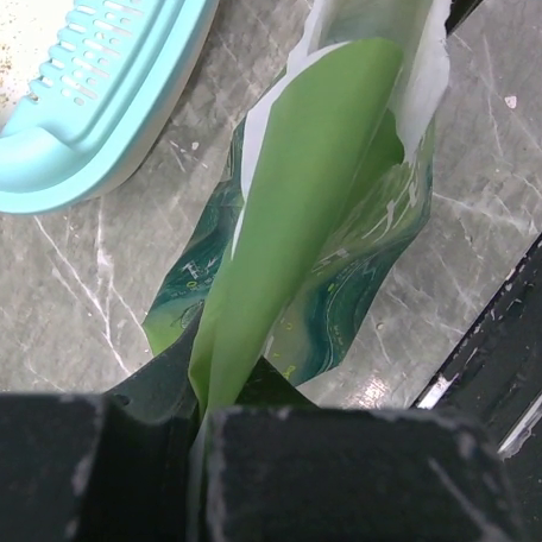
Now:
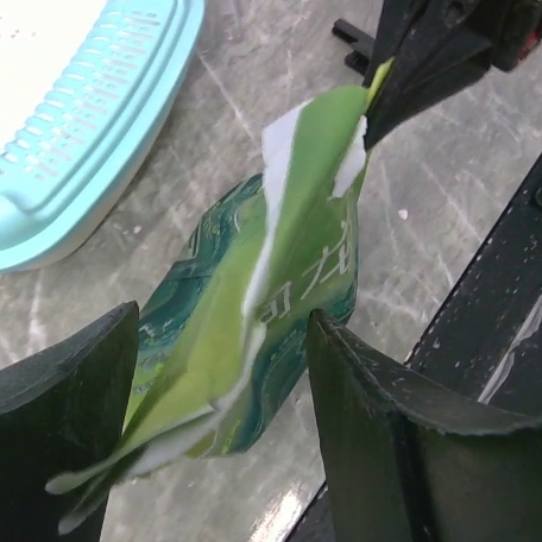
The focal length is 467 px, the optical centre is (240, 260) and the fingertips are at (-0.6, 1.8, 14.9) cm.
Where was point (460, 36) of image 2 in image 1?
out of view
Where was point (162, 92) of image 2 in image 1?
out of view
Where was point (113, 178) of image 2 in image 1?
[160, 92]
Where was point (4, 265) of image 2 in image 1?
[57, 202]
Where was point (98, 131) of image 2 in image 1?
[136, 37]
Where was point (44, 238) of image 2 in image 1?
[94, 168]
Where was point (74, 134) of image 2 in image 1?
[109, 45]
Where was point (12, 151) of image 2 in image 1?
[47, 73]
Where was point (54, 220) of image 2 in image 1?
[100, 148]
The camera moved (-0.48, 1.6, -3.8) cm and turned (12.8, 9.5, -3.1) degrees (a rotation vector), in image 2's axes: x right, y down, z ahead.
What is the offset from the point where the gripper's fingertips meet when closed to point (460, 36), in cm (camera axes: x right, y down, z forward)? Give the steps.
Same point in image 1: out of view, so can't triangulate
Depth by eye ~ 21.3 cm
Right of the camera ~ 10.2 cm
Down from the camera ~ -10.4 cm
Offset = (right, down, depth) - fingertips = (10.2, -10.4, 21.3) - (-0.6, 1.8, 14.9) = (10.8, -12.2, 6.4) cm
Is that point where the fingertips would close? no
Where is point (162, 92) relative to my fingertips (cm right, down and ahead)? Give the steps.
Same point in image 1: out of view, so can't triangulate
Depth by eye ~ 35.6 cm
Right of the camera = (x - centre x) * depth / focal length = (162 - 240) * 35.6 / 467 = -5.9 cm
Down from the camera = (y - centre y) * depth / focal length = (92 - 260) * 35.6 / 467 = -12.8 cm
Offset = (right, down, depth) - fingertips = (-5.9, -12.8, 35.6) - (-0.6, 1.8, 14.9) = (-5.3, -14.6, 20.7) cm
Is that point where the fingertips would close? no
